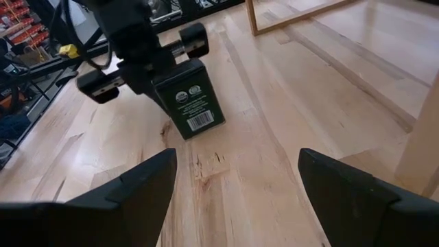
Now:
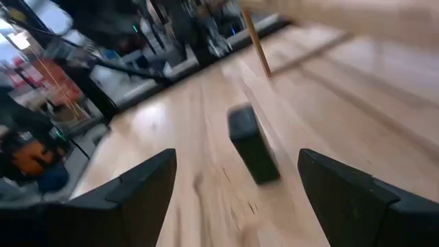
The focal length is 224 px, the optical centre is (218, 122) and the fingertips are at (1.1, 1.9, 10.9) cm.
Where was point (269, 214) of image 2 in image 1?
[234, 163]
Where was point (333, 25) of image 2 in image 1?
out of view
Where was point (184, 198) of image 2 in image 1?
[150, 145]
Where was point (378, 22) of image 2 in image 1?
out of view
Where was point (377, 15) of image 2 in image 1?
out of view
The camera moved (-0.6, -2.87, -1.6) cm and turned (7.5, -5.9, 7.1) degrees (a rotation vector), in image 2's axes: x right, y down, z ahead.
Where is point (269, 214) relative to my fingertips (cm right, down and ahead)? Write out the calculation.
Same point in image 1: (234, 163)
Lens distortion: small
Corrected for the turn = (234, 163) rotated by (-7.5, 5.9, -7.1) degrees = (265, 191)
Disparity in y = 191 - 214 = -23 px
Pixels from centre = 191 - 122 = 69 px
Depth = (focal length * move down - pixels from centre * move ahead) / disparity = (224 * (-2.87) - 69 * (-1.6)) / (-23) = (-642.88 - (-110.4)) / (-23) = -532.48 / (-23) = 23.2 cm
Right of the camera = (x - centre x) * depth / focal length = (269 - 218) * 23.2 / 224 = 5.3 cm
Down from the camera = (y - centre y) * depth / focal length = (214 - 122) * 23.2 / 224 = 9.5 cm
From the fingertips = (right, down, depth) - fingertips = (5.3, 9.5, 23.2) - (1.1, 1.9, 10.9) = (4.2, 7.6, 12.3) cm
Would closing now pinch that exact spot? no
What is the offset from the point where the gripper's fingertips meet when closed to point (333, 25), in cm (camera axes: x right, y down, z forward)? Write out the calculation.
Same point in image 1: out of view, so can't triangulate
Depth by eye: about 15.0 cm
Right of the camera = (x - centre x) * depth / focal length = (333 - 218) * 15.0 / 224 = 7.7 cm
Down from the camera = (y - centre y) * depth / focal length = (25 - 122) * 15.0 / 224 = -6.5 cm
From the fingertips = (right, down, depth) - fingertips = (7.7, -6.5, 15.0) - (1.1, 1.9, 10.9) = (6.6, -8.4, 4.1) cm
Would closing now pinch that exact spot? no
